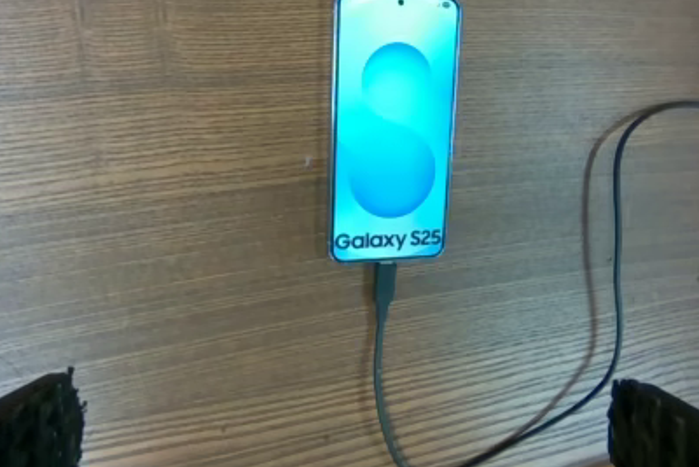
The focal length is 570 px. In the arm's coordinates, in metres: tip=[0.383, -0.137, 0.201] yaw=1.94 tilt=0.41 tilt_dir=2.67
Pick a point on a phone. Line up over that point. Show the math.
Phone: at (395, 55)
Spot straight below the gripper: (226, 198)
Gap right in the image: about 0.089 m
Gap up in the image: about 0.075 m
Image right, in the arm's axes = (cos(yaw), sin(yaw)) = (cos(1.94), sin(1.94)) = (-0.361, 0.933)
Image up, in the arm's axes = (-sin(yaw), cos(yaw)) = (-0.933, -0.361)
Move = gap right * image right + gap up * image up = 0.089 * (-0.361, 0.933) + 0.075 * (-0.933, -0.361) = (-0.102, 0.056) m
Goal = tip + move = (0.383, -0.137) + (-0.102, 0.056) = (0.281, -0.081) m
Distance to move = sqrt((-0.102)^2 + 0.056^2) = 0.116 m
Already lined up (within 0.02 m)? 0.116 >= 0.02, so no
